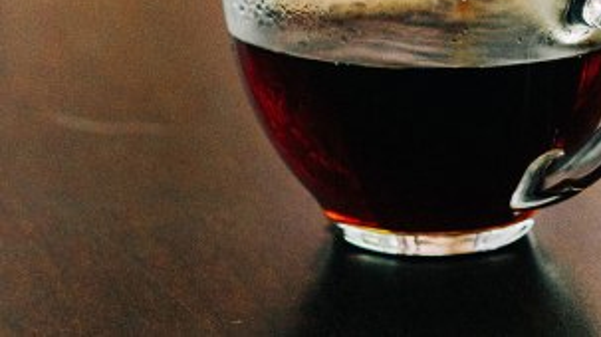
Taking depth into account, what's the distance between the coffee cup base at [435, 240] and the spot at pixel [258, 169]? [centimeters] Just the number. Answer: 7.1
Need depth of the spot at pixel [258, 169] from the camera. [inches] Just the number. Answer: 25.2
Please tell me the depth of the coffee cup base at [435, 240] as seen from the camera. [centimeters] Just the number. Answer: 58.8
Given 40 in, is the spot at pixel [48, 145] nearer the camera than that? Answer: yep
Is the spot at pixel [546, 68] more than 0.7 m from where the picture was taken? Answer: nope
